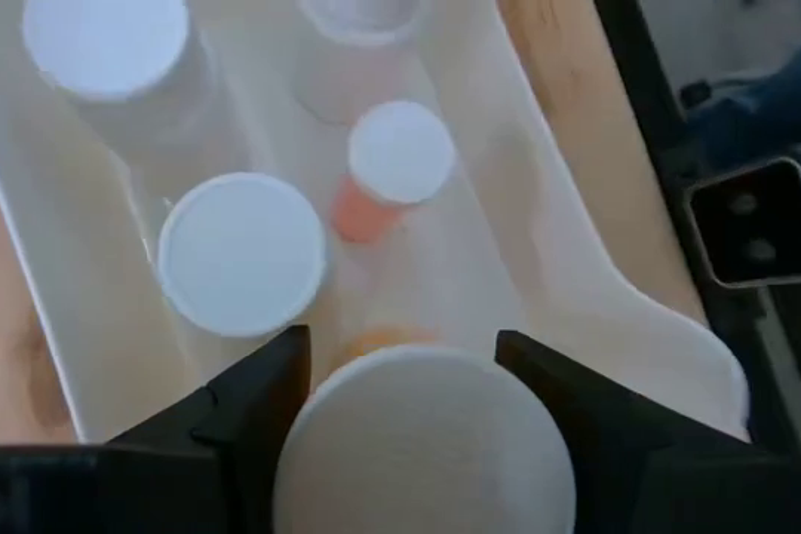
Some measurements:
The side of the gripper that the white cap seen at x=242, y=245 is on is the left.
